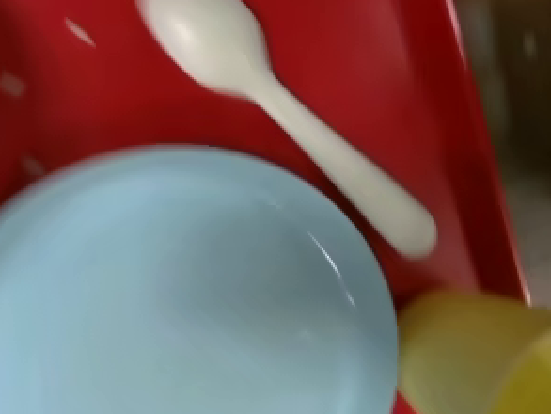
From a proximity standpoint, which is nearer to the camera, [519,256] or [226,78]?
[226,78]

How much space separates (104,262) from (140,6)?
95 mm

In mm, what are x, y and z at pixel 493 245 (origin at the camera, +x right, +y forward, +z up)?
(100, 279, -18)

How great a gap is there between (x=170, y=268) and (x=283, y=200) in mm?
53

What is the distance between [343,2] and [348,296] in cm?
12.1

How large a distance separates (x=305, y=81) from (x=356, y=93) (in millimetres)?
23

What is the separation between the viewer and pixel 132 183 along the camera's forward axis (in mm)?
231

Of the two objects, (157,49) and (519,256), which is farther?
(519,256)

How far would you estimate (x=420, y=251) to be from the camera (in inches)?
10.65

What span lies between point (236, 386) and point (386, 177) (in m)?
0.109

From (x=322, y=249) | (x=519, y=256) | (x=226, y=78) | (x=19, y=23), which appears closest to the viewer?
(x=19, y=23)

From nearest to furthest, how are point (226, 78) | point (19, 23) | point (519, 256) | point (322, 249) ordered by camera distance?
point (19, 23)
point (226, 78)
point (322, 249)
point (519, 256)

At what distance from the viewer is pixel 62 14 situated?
8.55 inches

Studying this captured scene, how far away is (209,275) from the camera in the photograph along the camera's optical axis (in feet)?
0.802

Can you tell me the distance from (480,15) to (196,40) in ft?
0.421

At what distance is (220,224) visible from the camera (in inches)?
9.61

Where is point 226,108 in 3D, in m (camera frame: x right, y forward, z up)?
(-0.019, 0.240, 0.038)

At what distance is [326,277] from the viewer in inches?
10.21

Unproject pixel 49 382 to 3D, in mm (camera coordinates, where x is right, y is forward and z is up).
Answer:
(-88, 233, -68)

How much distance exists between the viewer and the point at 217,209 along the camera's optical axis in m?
0.243

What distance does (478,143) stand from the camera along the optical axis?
26.3cm

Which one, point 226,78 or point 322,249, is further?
point 322,249

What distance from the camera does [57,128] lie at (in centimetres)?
22.2
